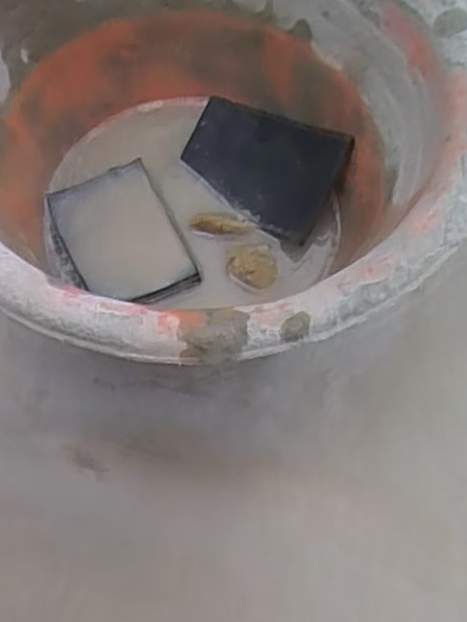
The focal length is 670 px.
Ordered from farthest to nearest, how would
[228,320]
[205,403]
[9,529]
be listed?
[205,403]
[9,529]
[228,320]

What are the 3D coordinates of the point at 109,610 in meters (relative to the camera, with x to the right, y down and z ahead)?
(-0.066, 0.159, 0.342)

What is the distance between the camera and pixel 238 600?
1.142 feet

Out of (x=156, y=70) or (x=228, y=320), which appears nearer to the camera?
(x=228, y=320)

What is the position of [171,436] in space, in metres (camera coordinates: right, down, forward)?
(-0.037, 0.074, 0.385)

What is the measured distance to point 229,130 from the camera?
40.8 cm

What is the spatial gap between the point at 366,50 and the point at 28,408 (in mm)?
271

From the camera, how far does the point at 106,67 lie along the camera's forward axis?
0.402 metres

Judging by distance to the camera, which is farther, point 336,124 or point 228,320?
point 336,124

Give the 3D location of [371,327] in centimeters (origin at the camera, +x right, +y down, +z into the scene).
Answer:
(8.6, 1.1, 42.1)

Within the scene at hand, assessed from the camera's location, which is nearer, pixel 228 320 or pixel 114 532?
pixel 228 320

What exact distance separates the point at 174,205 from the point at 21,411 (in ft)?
0.499

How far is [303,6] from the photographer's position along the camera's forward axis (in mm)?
372

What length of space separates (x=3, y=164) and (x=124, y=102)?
0.114 meters

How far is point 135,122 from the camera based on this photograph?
42.8 cm

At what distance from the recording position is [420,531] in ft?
1.208

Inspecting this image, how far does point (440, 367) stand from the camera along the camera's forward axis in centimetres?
41.4

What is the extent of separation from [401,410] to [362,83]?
0.187 metres

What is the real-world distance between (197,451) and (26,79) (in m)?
0.227

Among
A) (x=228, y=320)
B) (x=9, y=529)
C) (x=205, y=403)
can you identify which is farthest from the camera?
(x=205, y=403)

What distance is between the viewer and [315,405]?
15.77 inches

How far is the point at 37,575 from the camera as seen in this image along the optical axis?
0.344 m

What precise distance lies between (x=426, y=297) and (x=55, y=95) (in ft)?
0.850
